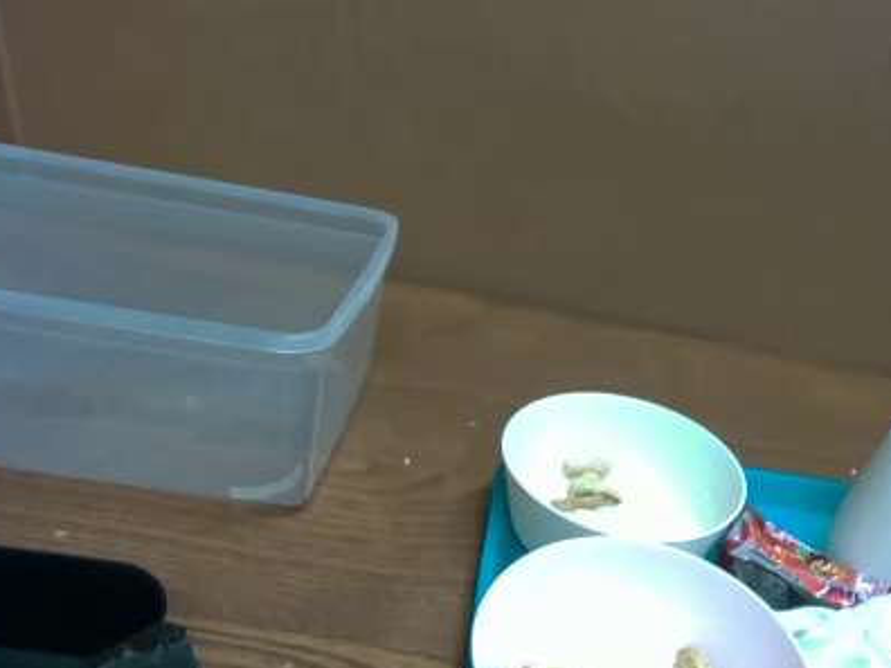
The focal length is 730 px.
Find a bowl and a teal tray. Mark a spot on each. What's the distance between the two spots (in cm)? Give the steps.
Bowl: at (678, 480), depth ~ 39.4 cm
Teal tray: at (799, 498), depth ~ 42.6 cm
Difference across the image ~ 7.8 cm
Depth difference = 42.6 - 39.4 = 3.2 cm
Total distance = sqrt(difference across the image**2 + depth difference**2) = sqrt(7.8**2 + 3.2**2) = 8.4 cm
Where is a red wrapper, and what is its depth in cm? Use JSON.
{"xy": [779, 565], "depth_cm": 34.0}
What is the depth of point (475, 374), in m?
0.501
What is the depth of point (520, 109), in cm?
53.8
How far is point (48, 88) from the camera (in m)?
0.557
